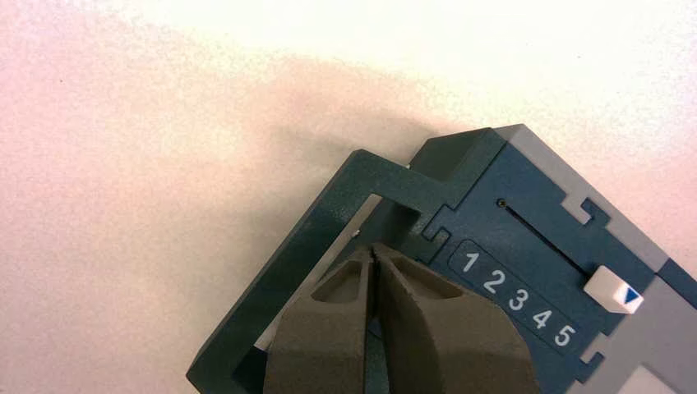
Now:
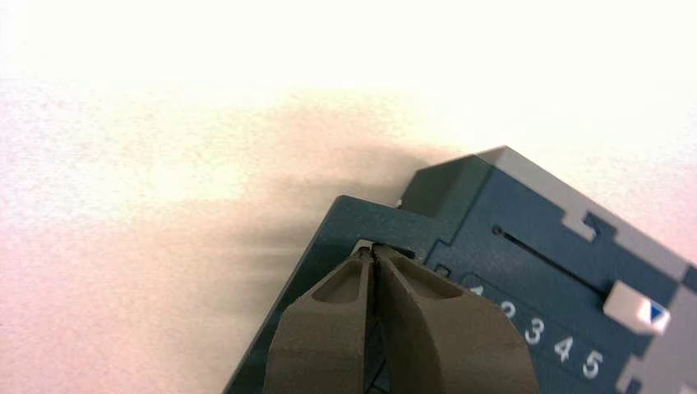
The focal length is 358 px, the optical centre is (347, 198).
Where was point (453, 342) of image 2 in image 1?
on the gripper
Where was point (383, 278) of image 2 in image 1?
on the gripper
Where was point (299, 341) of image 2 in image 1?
on the gripper
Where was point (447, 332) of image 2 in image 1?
on the gripper
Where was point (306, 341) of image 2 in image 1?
on the gripper
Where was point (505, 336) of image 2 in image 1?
on the gripper
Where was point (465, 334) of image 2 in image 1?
on the gripper
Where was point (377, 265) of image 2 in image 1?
on the gripper
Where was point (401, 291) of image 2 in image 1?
on the gripper
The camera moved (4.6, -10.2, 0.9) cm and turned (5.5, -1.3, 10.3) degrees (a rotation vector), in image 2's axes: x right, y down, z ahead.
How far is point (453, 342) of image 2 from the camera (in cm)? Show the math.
Same point in image 1: it moves with the camera, so can't triangulate
Depth ≈ 7.1 cm
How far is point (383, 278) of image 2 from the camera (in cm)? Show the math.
Same point in image 1: it moves with the camera, so can't triangulate
Depth ≈ 11.7 cm
